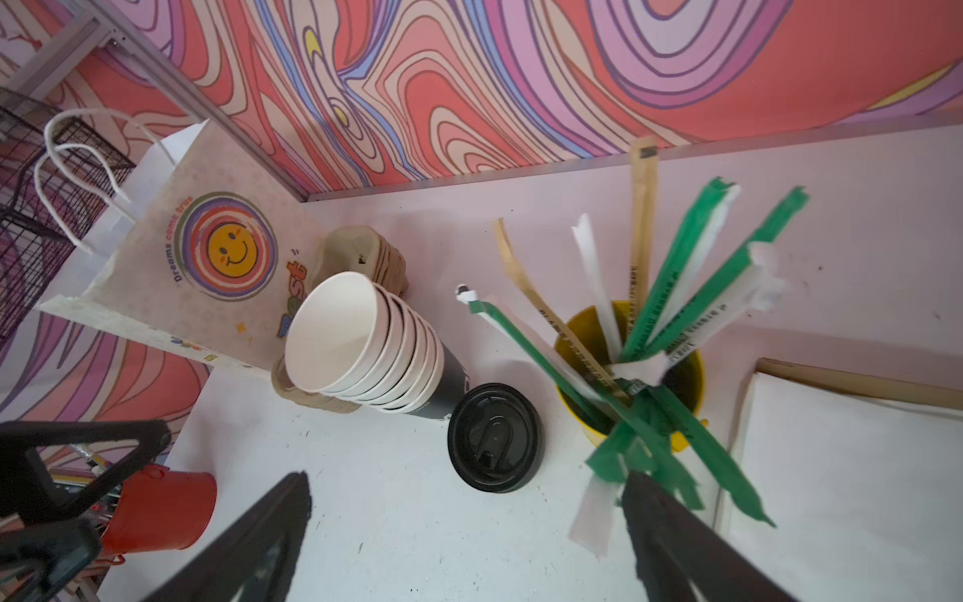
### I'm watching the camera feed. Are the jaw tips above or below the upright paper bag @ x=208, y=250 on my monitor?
Below.

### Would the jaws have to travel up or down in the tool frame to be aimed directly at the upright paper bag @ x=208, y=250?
Down.

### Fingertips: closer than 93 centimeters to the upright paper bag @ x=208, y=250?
Yes.

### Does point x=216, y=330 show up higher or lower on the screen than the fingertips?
Higher.

